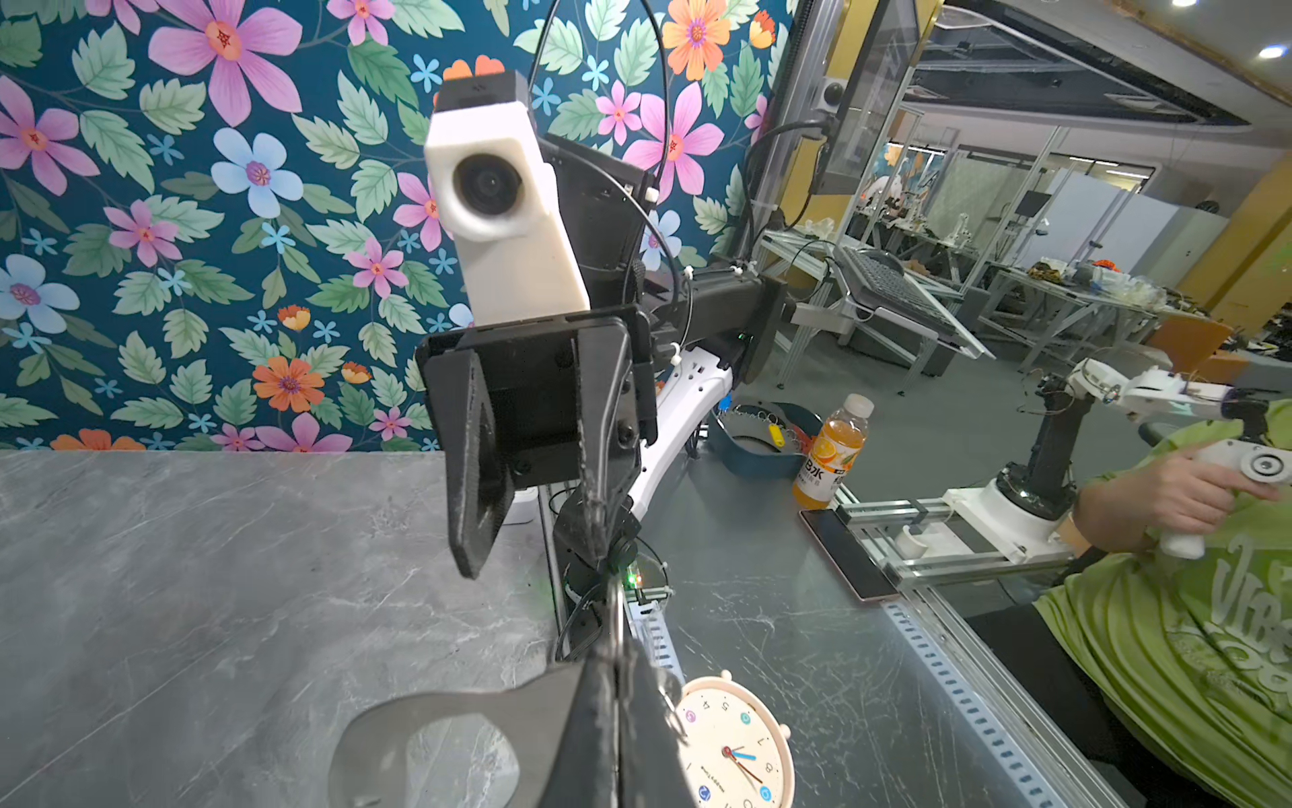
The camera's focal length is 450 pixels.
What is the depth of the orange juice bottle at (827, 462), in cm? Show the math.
True size ≈ 20.5 cm
Opposite edges: (802, 507), (865, 396)
Size in pixels = sqrt((865 - 802)^2 + (507 - 396)^2) = 128 px
Distance from the camera = focal length * true size / size in pixels = 450 * 20.5 / 128 = 72.1 cm
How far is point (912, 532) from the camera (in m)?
0.794
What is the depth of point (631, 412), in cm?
18.8
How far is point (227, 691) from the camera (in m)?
0.405
